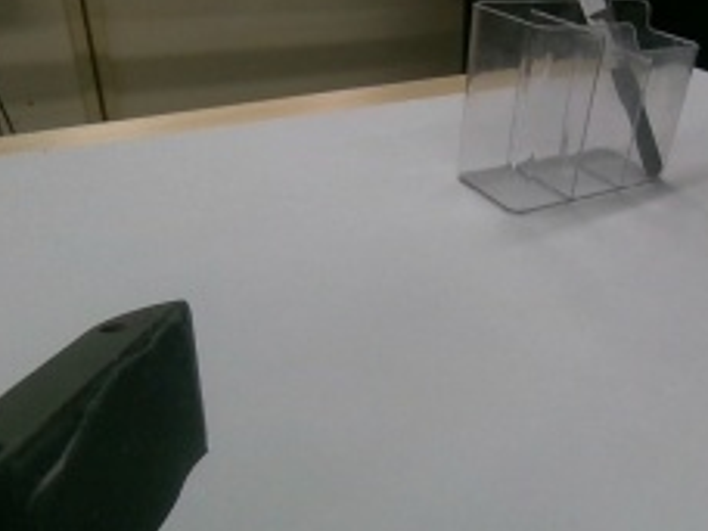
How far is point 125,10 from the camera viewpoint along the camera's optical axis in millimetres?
1395

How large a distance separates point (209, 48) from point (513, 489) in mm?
1452

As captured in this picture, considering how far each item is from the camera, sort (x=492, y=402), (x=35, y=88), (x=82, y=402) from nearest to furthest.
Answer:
(x=82, y=402) → (x=492, y=402) → (x=35, y=88)

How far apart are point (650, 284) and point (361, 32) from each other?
1470 millimetres

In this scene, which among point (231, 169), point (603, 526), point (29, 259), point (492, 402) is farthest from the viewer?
point (231, 169)

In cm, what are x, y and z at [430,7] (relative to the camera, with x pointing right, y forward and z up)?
(19.8, 171.6, 65.7)

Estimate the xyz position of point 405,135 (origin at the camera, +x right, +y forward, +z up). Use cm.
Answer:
(3.6, 45.7, 8.8)

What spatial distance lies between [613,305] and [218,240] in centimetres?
18.6

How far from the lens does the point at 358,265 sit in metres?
0.31

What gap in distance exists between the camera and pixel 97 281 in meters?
0.30

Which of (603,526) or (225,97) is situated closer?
(603,526)

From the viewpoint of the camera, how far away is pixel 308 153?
42.6 cm

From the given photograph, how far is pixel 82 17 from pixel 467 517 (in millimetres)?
1400

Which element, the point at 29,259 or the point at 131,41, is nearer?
the point at 29,259

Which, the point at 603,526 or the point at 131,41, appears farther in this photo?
the point at 131,41

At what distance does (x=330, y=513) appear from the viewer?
196 millimetres

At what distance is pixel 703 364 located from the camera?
0.832 ft

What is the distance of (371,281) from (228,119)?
0.27 metres

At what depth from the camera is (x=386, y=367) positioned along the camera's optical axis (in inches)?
9.92

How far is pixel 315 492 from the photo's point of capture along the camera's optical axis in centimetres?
20.3

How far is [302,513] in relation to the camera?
196mm

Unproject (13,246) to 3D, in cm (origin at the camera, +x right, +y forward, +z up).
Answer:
(-14.9, 32.0, 0.8)

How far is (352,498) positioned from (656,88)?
0.950 feet
